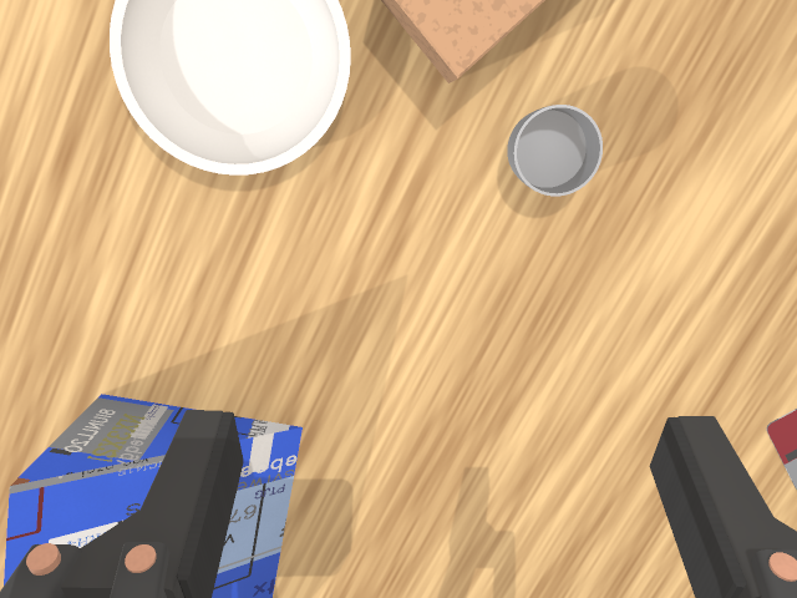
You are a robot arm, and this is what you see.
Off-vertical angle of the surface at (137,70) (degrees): 47 degrees
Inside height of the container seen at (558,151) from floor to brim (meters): 0.014 m
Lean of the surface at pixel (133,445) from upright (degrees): 0 degrees
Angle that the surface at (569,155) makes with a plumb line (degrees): 90 degrees
